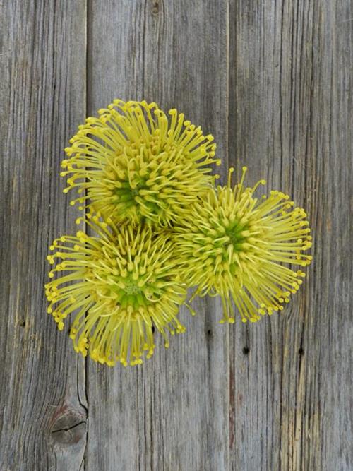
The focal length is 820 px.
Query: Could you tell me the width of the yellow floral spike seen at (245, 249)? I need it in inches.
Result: About 3.5 in
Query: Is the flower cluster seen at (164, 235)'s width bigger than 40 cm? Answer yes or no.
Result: No
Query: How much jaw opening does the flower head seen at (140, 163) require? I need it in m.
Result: About 0.099 m
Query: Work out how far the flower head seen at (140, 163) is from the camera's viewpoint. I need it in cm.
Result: About 50.8 cm
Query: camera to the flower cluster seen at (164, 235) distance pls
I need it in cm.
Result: About 52.3 cm
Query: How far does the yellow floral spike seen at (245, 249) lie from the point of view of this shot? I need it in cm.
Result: About 51.1 cm
